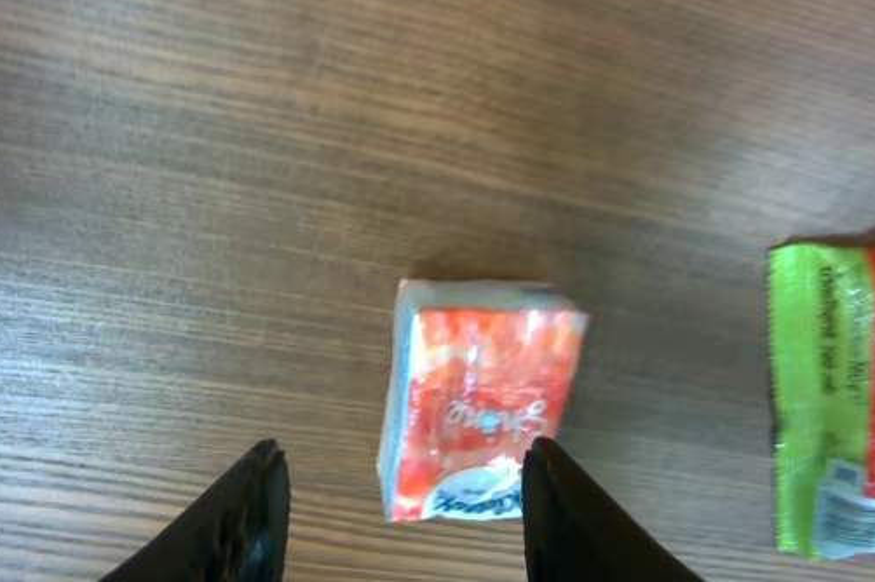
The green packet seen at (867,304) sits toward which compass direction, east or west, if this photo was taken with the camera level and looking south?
west
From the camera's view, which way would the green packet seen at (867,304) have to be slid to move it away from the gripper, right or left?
right
